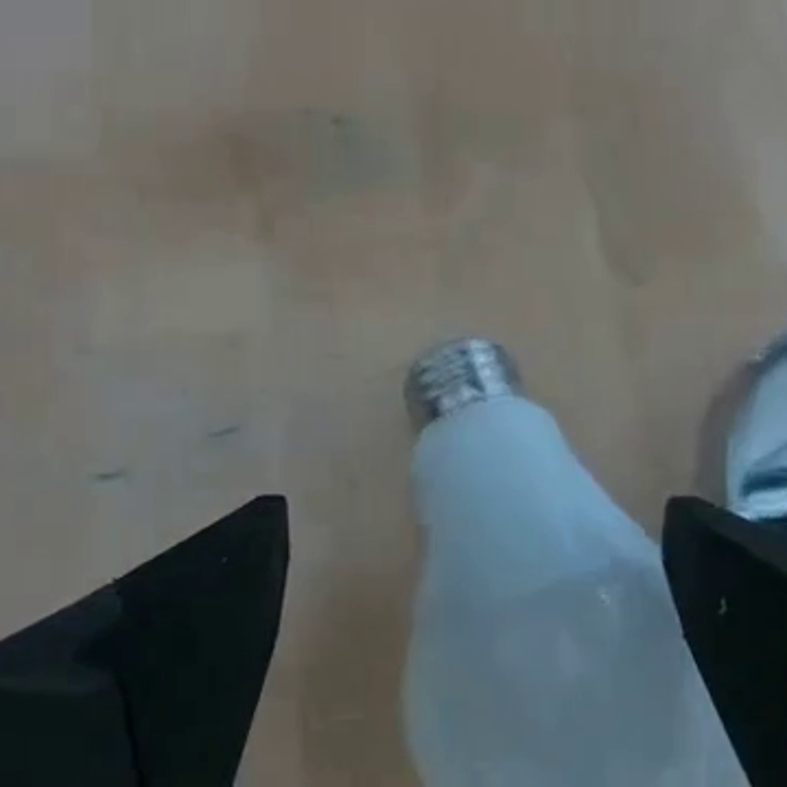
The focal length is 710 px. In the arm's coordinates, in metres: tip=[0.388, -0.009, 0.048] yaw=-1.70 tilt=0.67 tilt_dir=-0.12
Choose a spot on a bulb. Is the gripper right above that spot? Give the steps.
Bulb: at (541, 571)
Spot straight below the gripper: (468, 530)
Error right in the image ≈ 0.012 m
Error up in the image ≈ -0.008 m
Image right, in the arm's axes = (cos(yaw), sin(yaw)) = (cos(-1.70), sin(-1.70)) = (-0.129, -0.992)
Image up, in the arm's axes = (-sin(yaw), cos(yaw)) = (0.992, -0.129)
Move = error right * image right + error up * image up = 0.012 * (-0.129, -0.992) + (-0.008) * (0.992, -0.129) = (-0.009, -0.011) m
Target = tip + move = (0.388, -0.009) + (-0.009, -0.011) = (0.379, -0.020) m
Distance to move = sqrt((-0.009)^2 + (-0.011)^2) = 0.014 m
Lined up (within 0.02 m)? 0.014 < 0.02, so yes
